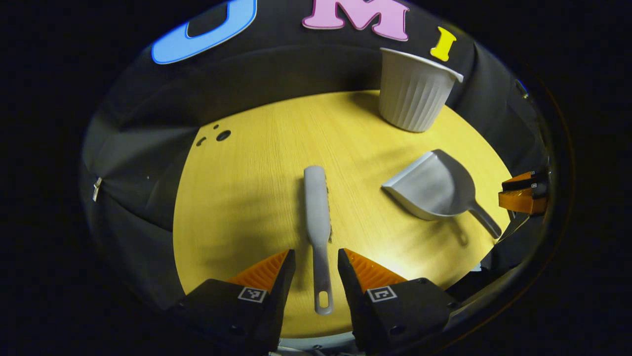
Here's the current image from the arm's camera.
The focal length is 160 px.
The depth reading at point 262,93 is 417 mm.
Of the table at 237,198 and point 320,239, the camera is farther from the table at 237,198.
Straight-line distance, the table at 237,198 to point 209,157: 221 mm.
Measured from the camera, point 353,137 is 395 mm away.
